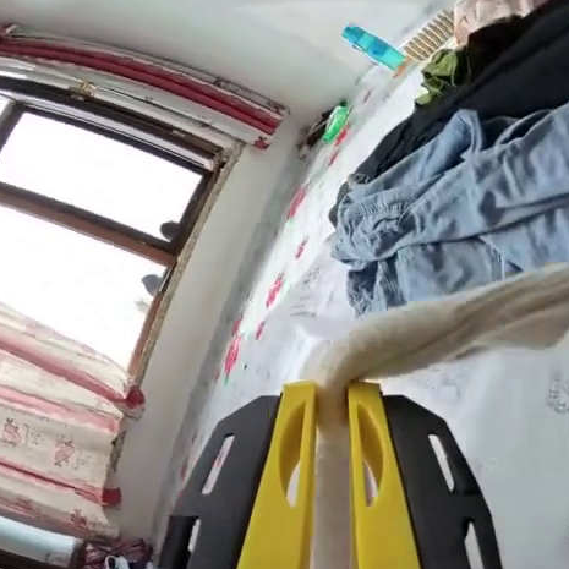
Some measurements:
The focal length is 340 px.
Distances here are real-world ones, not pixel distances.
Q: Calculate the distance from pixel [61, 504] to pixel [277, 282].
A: 1.54 meters
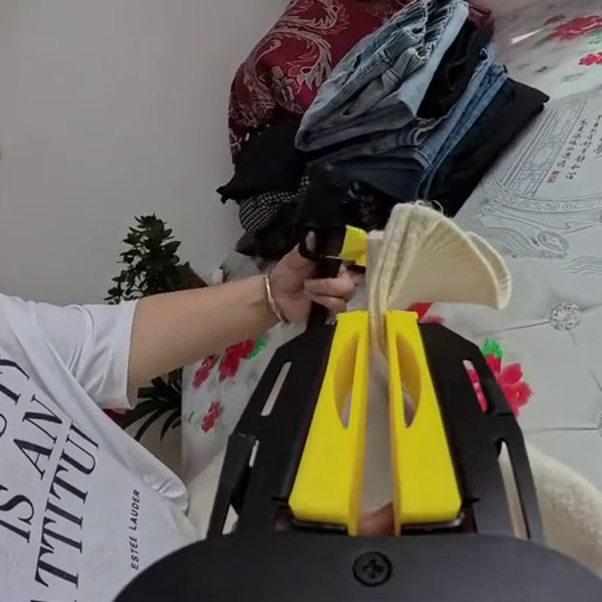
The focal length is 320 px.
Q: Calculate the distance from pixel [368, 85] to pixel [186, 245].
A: 1.23 meters
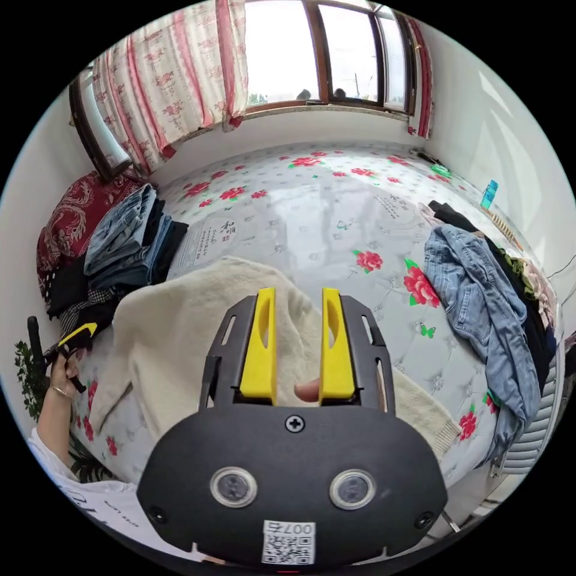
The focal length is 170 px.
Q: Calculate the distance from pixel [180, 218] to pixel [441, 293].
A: 1.09 meters
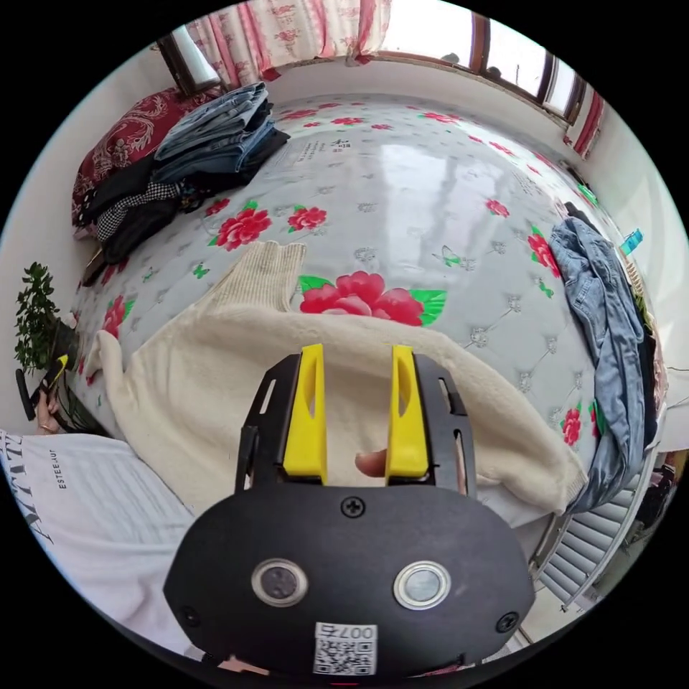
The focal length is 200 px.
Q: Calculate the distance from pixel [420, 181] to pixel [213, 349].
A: 0.56 meters
